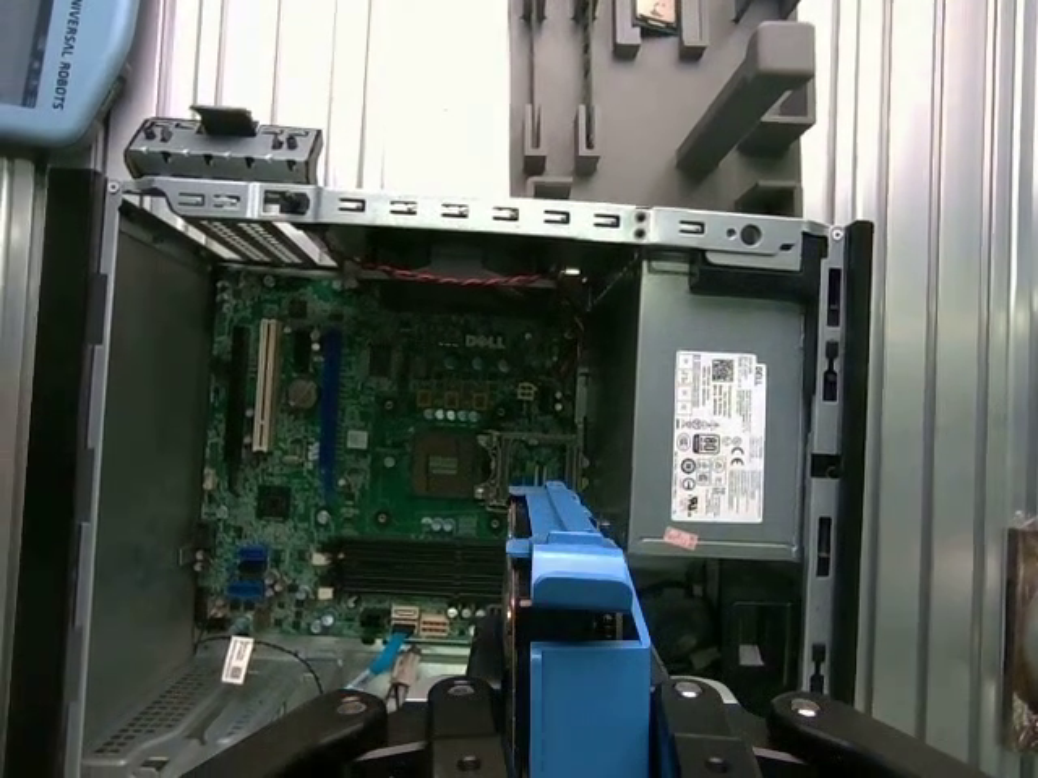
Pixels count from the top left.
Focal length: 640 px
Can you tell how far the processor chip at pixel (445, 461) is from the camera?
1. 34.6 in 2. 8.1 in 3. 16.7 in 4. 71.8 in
3
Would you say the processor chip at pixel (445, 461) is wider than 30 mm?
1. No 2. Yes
2
